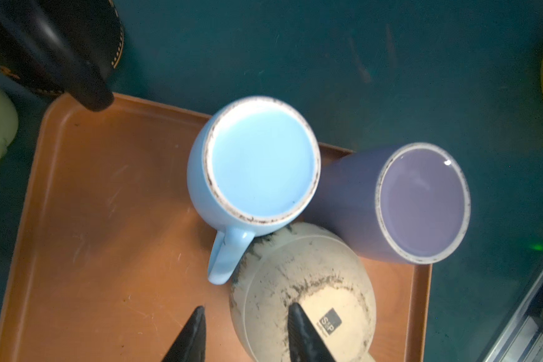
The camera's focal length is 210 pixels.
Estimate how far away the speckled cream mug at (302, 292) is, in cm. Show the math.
Real span ≈ 9.4 cm
Edge pixels: (231, 292), (373, 292)
Apparent span = 373 − 231 = 142 px
Distance = focal length × real span ÷ apparent span = 210 × 9.4 ÷ 142 = 13.9 cm
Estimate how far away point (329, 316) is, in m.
0.120
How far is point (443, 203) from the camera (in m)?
0.140
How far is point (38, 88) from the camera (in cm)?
16.5
